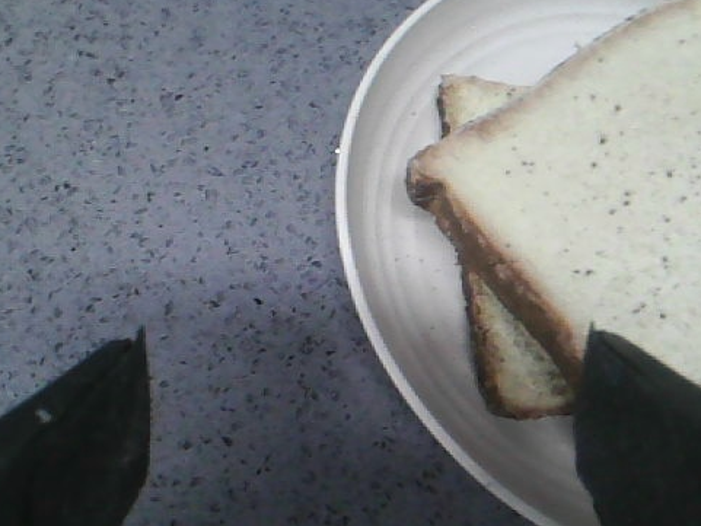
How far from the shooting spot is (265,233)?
227 millimetres

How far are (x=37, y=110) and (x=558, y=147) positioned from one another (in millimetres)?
163

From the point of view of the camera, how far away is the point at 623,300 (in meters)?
0.18

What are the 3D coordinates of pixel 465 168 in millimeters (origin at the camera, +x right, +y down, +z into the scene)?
(31, -26, 194)

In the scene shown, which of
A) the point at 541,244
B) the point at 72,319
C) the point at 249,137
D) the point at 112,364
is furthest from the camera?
the point at 249,137

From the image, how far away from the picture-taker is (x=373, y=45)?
0.833 feet

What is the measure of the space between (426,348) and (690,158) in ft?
0.30

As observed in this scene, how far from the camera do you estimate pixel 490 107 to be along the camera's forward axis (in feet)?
0.76

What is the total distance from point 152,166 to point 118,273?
0.04 metres

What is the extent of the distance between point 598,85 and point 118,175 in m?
0.15

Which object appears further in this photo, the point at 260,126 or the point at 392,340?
the point at 260,126

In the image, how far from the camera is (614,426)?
102 millimetres

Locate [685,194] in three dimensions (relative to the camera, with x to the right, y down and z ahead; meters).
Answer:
(0.089, -0.018, 0.191)

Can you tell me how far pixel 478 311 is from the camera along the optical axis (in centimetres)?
21.0

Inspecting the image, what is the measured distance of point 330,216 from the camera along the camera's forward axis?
23.2 cm

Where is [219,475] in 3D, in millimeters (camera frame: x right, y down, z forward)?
(-36, 59, 204)

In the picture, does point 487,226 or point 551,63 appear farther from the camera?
point 551,63

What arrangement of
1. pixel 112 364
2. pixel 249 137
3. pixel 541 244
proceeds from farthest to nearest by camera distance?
1. pixel 249 137
2. pixel 541 244
3. pixel 112 364

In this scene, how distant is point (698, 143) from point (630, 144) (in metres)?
0.02

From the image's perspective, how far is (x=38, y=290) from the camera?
0.21 metres

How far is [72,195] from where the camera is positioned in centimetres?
22.4

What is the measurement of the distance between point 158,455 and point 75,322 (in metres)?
0.04

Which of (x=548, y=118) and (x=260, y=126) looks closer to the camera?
(x=548, y=118)
